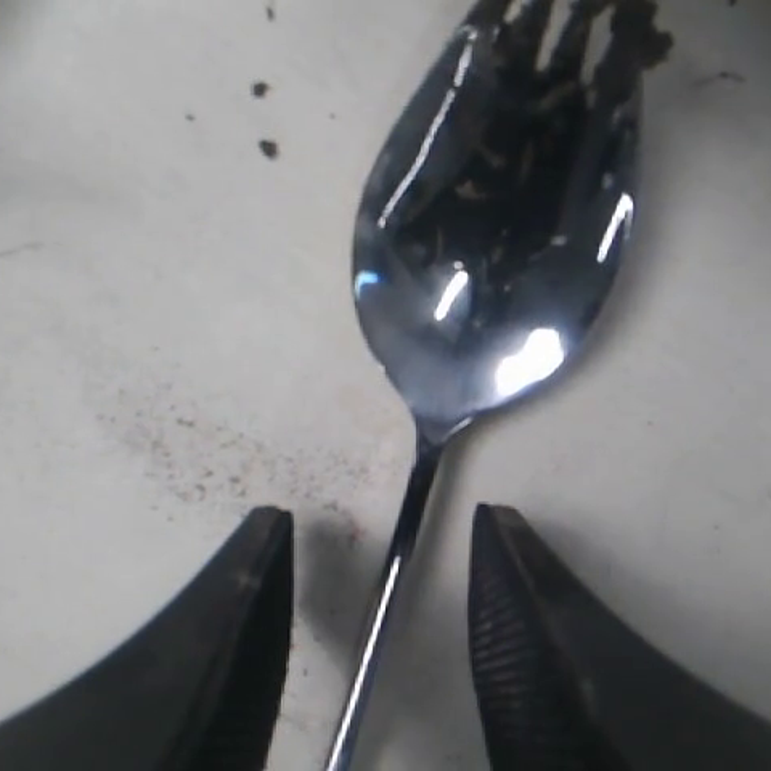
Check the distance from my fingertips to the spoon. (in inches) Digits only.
2.2
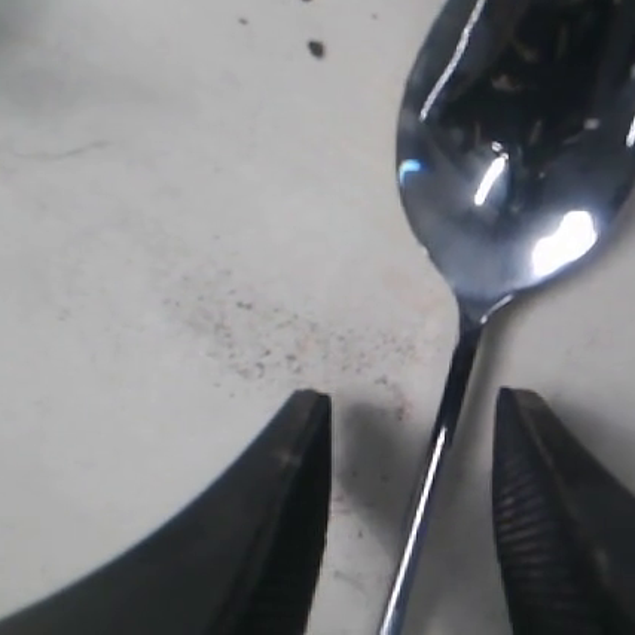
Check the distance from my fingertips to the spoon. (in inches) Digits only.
2.3
